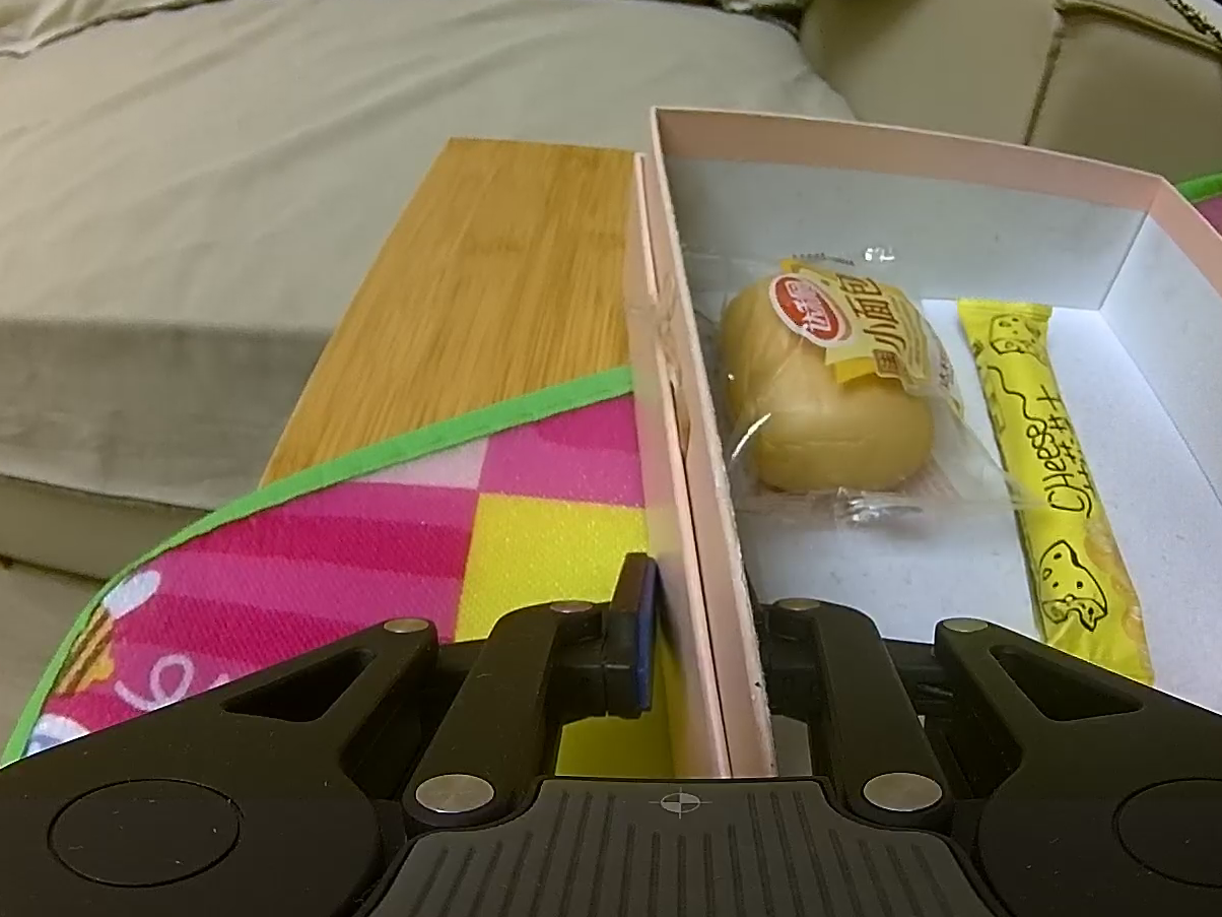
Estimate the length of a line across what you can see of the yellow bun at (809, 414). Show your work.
True size ~ 5.8 cm
Opposite edges: (720, 345), (898, 484)
Size in the image = sqrt((898 - 720)**2 + (484 - 345)**2) = 226 px
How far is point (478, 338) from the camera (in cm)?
23.9
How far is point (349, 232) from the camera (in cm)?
40.6
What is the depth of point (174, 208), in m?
0.408
